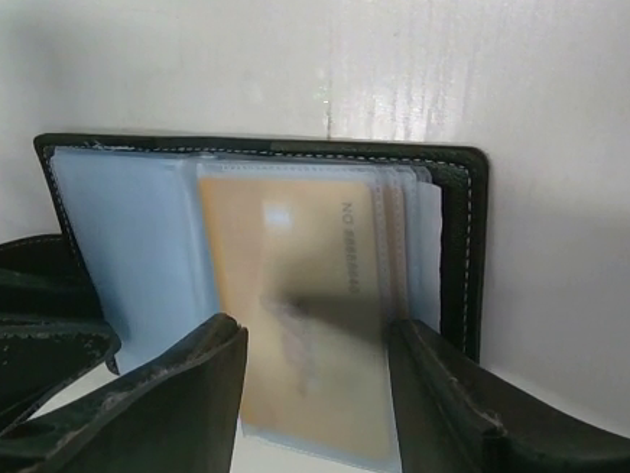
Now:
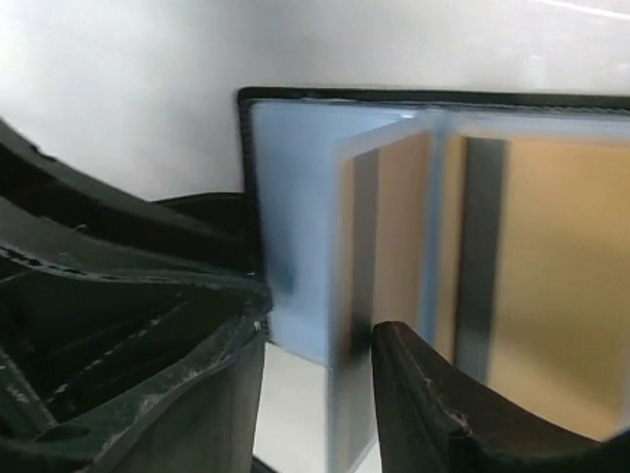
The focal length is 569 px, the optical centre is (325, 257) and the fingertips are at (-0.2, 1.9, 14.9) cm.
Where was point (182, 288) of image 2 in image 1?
[6, 342]
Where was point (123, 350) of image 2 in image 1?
out of view
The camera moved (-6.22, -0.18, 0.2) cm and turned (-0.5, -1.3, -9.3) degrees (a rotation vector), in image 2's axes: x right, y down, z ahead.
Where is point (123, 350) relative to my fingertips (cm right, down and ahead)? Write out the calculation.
In image 1: out of view, so can't triangulate
Estimated depth ≈ 17.6 cm
Right of the camera = (x - centre x) · depth / focal length = (123 - 325) · 17.6 / 569 = -6.2 cm
Down from the camera = (y - centre y) · depth / focal length = (350 - 257) · 17.6 / 569 = 2.9 cm
Offset = (right, down, depth) - fingertips = (-6.2, 2.9, 17.6) - (-0.2, 1.9, 14.9) = (-6.0, 1.0, 2.7) cm
Would closing now pinch that exact spot? no
